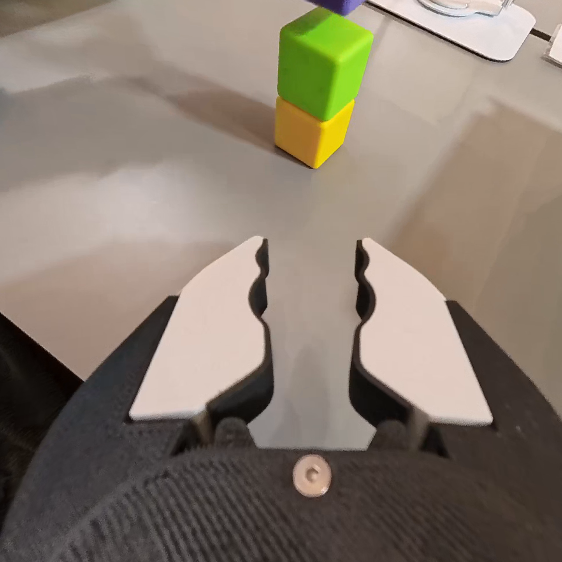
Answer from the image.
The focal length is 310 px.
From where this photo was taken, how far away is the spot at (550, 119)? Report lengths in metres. approximately 0.279 m
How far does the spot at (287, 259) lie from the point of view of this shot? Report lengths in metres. approximately 0.200 m
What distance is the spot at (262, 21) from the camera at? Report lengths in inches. approximately 12.4 in
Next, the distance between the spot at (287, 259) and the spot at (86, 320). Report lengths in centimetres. approximately 11.4 cm
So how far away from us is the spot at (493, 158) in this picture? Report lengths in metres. approximately 0.250 m
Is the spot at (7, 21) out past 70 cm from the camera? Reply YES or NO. NO
